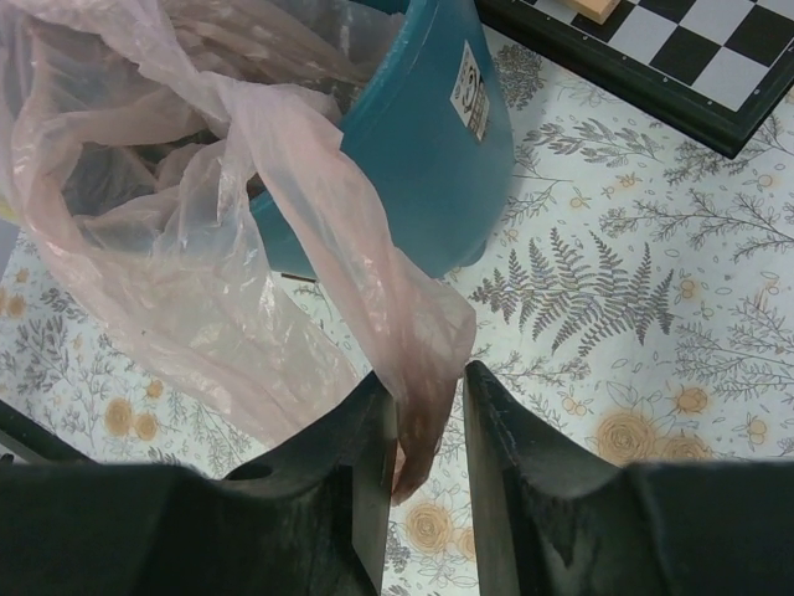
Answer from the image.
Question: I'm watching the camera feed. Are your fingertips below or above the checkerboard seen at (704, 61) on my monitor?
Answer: below

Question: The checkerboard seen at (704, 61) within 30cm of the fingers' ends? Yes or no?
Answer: no

